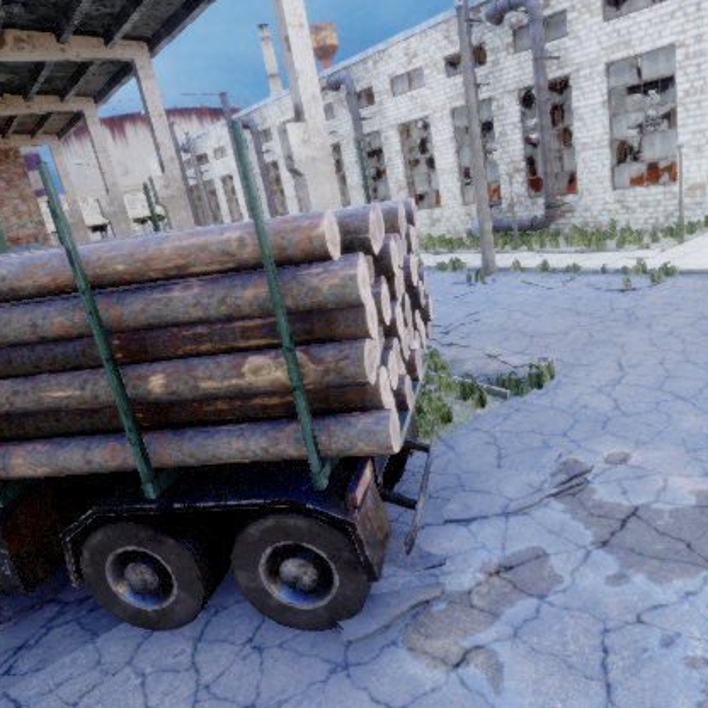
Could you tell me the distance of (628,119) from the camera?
60.5 m

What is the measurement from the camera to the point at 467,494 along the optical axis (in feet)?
21.2

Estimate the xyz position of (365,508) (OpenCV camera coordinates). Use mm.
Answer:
(118, 1335, 4751)

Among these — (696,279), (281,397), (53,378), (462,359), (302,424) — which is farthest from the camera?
(696,279)

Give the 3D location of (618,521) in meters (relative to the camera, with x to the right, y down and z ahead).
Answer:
(2.80, 1.76, 5.52)

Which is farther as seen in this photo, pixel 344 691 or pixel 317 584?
pixel 317 584

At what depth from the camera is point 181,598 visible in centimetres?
528

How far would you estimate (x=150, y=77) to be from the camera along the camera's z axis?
14.0 m

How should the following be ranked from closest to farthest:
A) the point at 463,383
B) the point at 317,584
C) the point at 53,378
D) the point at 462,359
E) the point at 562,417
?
1. the point at 53,378
2. the point at 317,584
3. the point at 562,417
4. the point at 463,383
5. the point at 462,359

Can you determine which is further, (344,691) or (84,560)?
(84,560)

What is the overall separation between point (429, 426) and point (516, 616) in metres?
3.55

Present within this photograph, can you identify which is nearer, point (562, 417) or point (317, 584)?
point (317, 584)

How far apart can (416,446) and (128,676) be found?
348 centimetres

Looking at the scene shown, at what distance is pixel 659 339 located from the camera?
10.1 meters

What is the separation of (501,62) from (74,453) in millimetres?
27307

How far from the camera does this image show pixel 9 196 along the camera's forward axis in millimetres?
24306

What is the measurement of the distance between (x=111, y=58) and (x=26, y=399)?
474 inches

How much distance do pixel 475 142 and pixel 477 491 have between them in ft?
47.3

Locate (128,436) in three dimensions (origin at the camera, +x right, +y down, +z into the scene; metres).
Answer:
(-1.70, 0.63, 4.34)

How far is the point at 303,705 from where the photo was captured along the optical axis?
4.34 m

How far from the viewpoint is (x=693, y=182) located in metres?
20.4

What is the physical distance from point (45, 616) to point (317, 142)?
7.40 m

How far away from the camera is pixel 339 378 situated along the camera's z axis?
3.85 m
